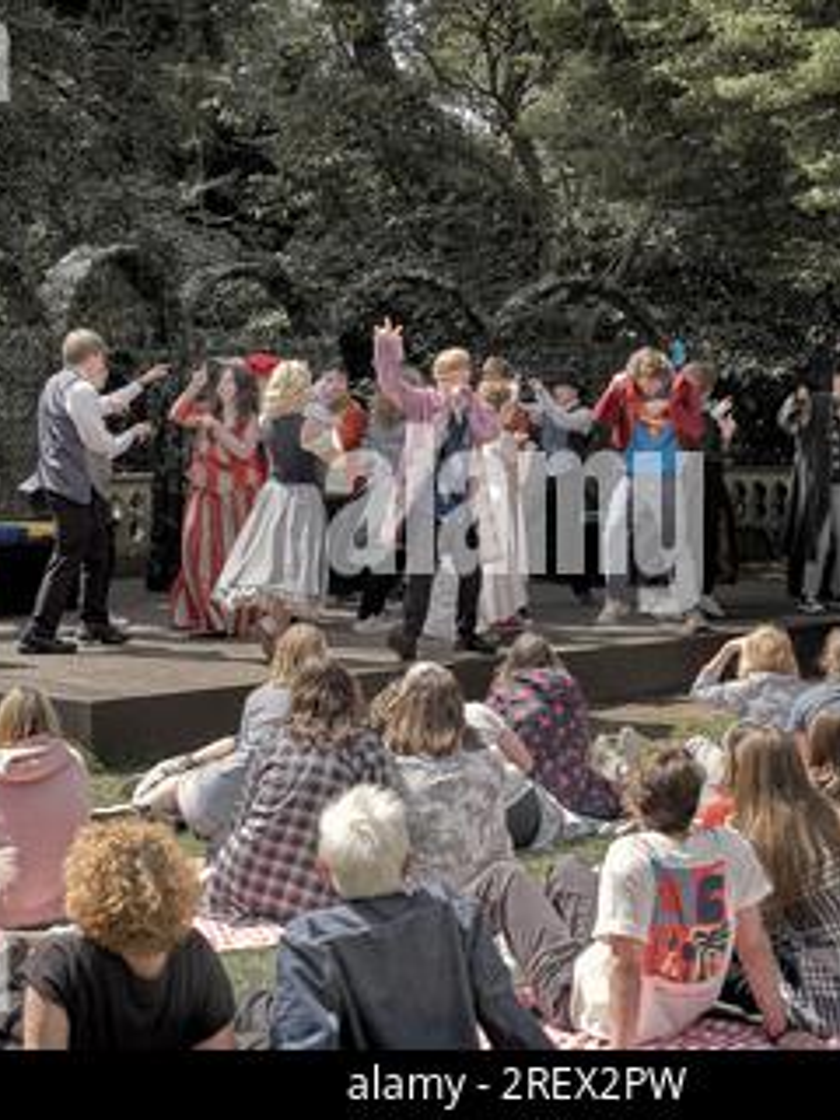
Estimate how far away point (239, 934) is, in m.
6.50
